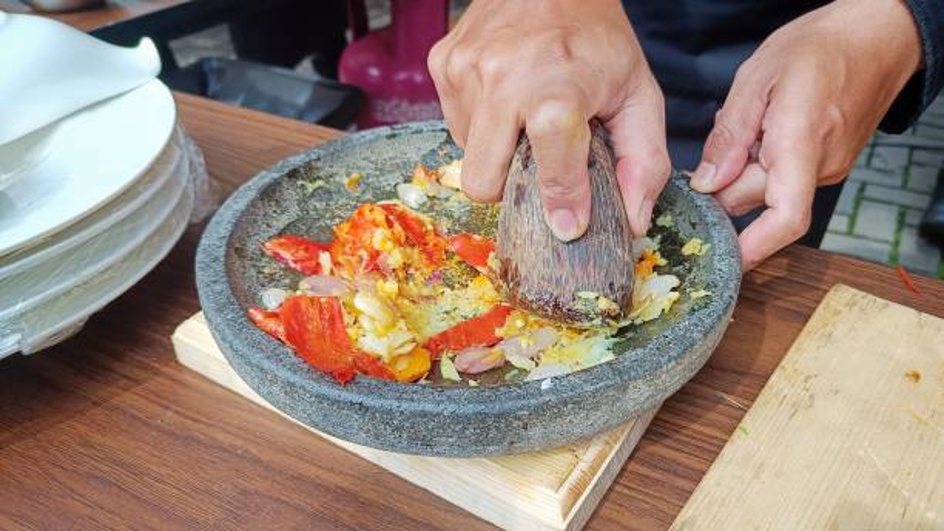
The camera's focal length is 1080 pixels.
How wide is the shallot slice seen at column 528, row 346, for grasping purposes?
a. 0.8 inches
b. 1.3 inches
a
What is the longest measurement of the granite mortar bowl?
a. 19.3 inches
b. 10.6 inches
b
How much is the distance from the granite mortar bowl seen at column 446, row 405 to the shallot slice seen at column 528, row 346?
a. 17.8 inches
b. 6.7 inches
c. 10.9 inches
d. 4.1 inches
d
